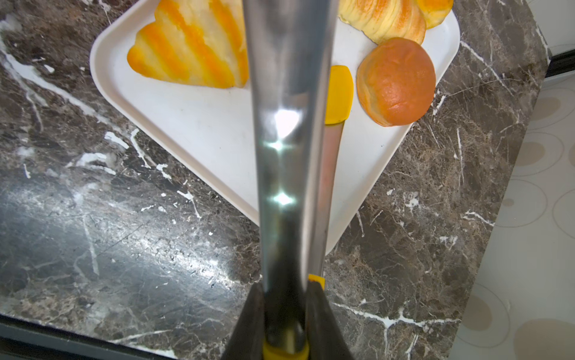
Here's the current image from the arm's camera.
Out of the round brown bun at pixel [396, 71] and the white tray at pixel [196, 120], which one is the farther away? the round brown bun
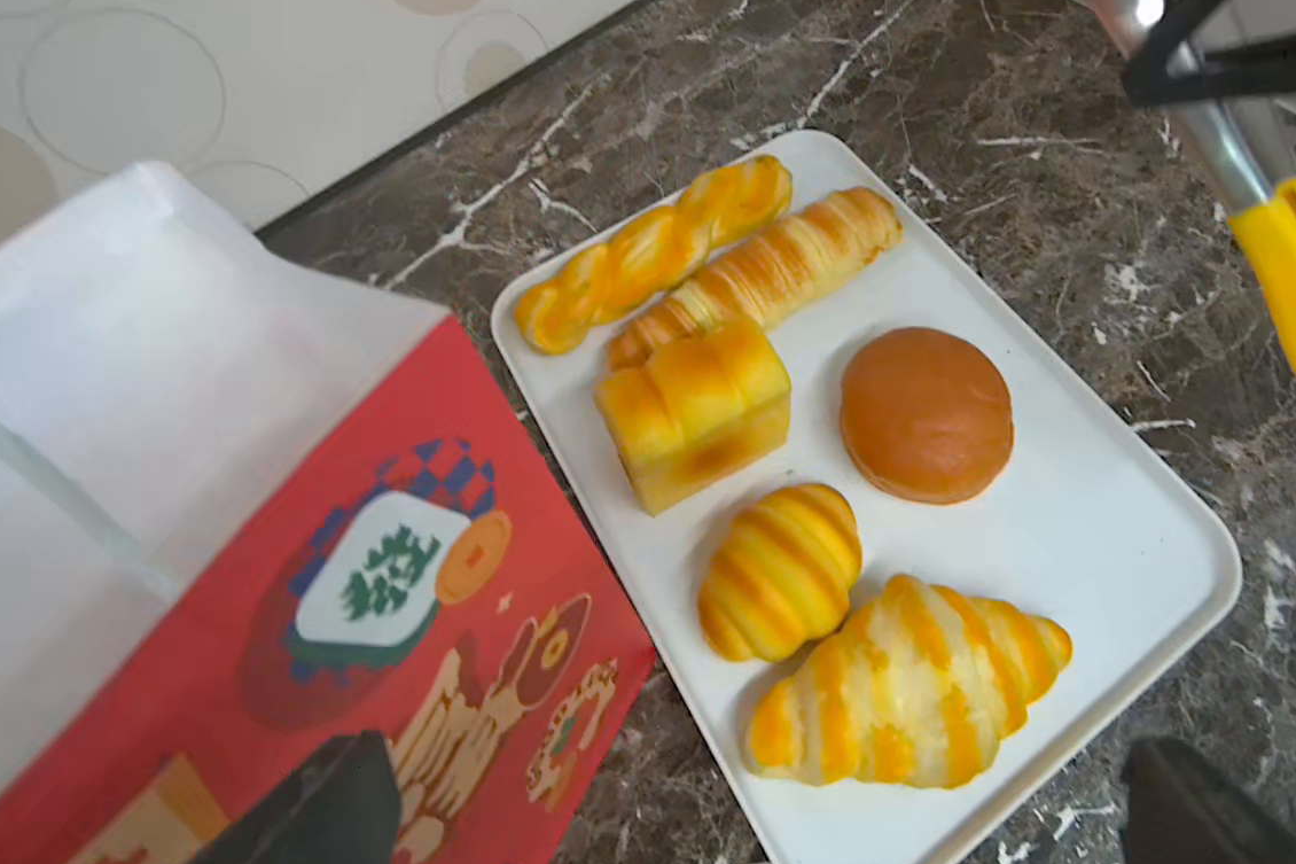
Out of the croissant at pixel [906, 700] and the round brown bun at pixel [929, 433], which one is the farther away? the round brown bun
